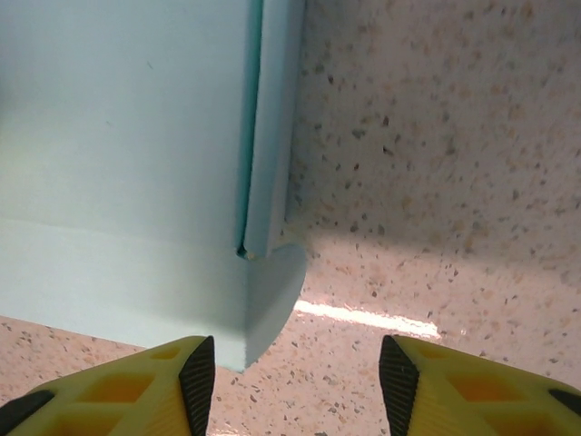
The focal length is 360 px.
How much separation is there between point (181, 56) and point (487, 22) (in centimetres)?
9.5

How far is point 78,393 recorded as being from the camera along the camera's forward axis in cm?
6.2

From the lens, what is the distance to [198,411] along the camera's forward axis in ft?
0.264

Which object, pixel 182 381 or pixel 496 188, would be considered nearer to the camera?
pixel 182 381

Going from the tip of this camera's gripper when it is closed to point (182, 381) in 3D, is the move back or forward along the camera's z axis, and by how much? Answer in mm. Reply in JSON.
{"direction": "back", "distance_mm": 23}

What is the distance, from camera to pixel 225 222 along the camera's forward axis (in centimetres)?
9.5

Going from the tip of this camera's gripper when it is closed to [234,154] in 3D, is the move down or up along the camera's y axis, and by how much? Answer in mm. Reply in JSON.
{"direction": "up", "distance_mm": 52}

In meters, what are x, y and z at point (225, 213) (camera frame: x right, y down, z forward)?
(-0.018, -0.002, 0.095)

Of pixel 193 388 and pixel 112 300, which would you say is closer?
pixel 193 388

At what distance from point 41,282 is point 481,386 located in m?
0.127

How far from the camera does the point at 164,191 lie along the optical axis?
3.81 inches

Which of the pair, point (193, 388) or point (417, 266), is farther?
point (417, 266)

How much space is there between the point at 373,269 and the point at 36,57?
0.126 m

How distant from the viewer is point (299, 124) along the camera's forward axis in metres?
0.130

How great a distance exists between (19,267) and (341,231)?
110 millimetres

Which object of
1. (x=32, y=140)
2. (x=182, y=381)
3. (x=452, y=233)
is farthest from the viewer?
(x=452, y=233)

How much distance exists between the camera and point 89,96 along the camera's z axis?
0.096 m

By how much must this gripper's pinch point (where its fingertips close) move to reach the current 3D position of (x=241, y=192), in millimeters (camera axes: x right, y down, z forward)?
(-15, -42, 1)

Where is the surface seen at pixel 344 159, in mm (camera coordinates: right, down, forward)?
(19, -23, 129)

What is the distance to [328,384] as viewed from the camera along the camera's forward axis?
0.151m

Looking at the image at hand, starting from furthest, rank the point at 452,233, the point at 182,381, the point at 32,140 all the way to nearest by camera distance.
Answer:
the point at 452,233, the point at 32,140, the point at 182,381

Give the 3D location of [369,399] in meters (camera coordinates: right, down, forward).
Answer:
(0.033, 0.074, 0.148)

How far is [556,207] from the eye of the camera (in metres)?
0.118

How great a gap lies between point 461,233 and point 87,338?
0.177m

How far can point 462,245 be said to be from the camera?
0.417ft

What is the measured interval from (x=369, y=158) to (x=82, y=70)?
0.092 meters

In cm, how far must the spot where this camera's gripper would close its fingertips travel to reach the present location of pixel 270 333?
3.1
